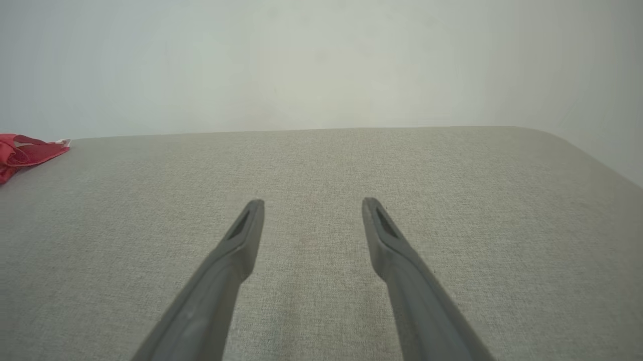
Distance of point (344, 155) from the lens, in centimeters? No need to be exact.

roughly 33 cm

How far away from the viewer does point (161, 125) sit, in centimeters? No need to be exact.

roughly 65 cm

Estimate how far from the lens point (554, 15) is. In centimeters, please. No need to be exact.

roughly 45 cm

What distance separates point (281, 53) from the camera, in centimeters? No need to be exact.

roughly 54 cm

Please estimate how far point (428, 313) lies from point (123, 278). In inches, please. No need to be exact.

roughly 9 in

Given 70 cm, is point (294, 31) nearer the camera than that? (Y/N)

Y

